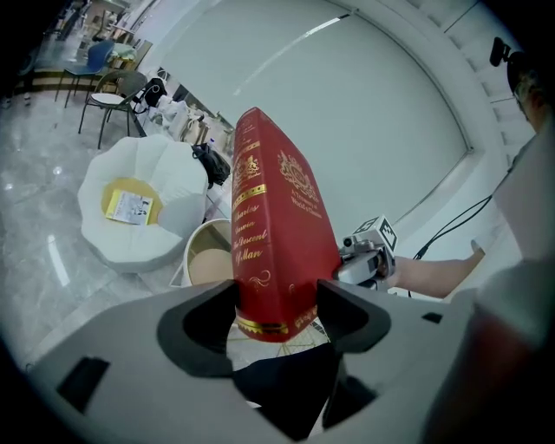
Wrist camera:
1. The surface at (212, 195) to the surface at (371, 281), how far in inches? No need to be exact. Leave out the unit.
42
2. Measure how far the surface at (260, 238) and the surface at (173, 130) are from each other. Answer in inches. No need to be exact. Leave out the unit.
55
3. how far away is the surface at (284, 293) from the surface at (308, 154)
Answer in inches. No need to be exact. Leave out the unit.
40
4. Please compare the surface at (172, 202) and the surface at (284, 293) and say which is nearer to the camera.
surface at (284, 293)
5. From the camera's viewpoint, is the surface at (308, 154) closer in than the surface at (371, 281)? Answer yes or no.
No.
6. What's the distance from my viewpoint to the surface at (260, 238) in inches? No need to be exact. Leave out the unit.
3
